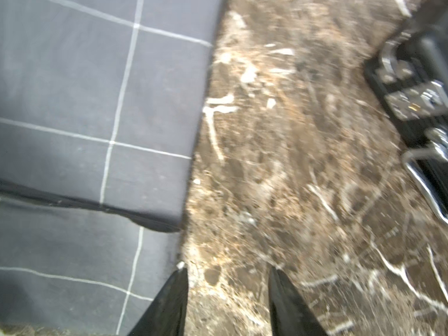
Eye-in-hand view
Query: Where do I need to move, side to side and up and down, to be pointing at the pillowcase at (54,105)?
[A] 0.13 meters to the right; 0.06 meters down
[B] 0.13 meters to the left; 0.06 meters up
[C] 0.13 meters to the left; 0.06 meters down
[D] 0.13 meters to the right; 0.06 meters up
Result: [B]
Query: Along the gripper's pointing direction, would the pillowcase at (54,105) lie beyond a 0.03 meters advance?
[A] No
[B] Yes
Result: [B]
